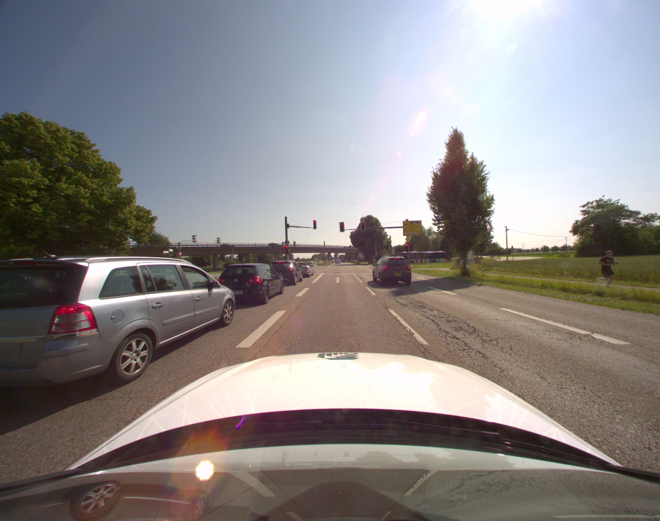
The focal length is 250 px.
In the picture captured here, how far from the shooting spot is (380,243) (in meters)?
72.9

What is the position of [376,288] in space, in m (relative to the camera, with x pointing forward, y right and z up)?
(13.04, 2.21, -1.52)

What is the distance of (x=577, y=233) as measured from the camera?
4632 cm

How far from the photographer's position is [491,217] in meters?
19.9

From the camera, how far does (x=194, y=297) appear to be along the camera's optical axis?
4.50m

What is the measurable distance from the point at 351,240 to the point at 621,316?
7273 centimetres

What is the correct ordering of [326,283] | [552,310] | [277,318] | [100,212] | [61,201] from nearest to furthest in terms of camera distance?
[277,318], [552,310], [326,283], [61,201], [100,212]

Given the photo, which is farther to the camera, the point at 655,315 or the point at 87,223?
the point at 87,223

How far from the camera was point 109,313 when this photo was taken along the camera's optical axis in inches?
115

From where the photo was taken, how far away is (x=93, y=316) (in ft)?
9.17

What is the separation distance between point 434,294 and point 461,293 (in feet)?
3.97

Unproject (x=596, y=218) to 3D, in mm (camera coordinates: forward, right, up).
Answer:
(41368, 43888, 6769)

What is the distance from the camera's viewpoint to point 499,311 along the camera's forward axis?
6.84 metres

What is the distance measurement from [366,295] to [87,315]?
8.60 m

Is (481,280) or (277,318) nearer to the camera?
(277,318)

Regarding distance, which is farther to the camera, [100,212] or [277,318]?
[100,212]

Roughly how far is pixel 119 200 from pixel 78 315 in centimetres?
2666

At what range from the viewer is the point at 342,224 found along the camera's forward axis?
33877 millimetres

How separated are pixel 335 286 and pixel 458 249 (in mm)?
12728

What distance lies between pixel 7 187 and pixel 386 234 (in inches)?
2708

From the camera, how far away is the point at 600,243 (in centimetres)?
4015

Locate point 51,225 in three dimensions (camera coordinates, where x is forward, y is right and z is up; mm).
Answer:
(19554, -22442, 2594)

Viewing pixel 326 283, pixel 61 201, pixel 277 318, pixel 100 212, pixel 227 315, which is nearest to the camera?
pixel 227 315
